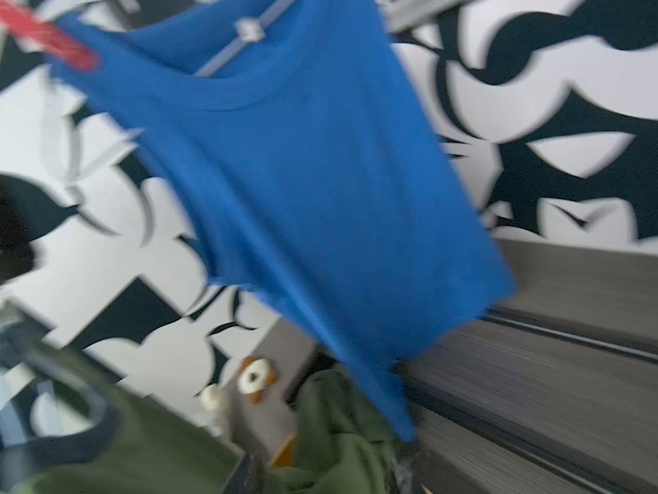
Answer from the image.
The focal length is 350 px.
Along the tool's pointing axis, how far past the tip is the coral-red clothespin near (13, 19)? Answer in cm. 20.3 centimetres
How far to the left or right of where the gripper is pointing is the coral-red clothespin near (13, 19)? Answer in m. 0.208 metres to the left
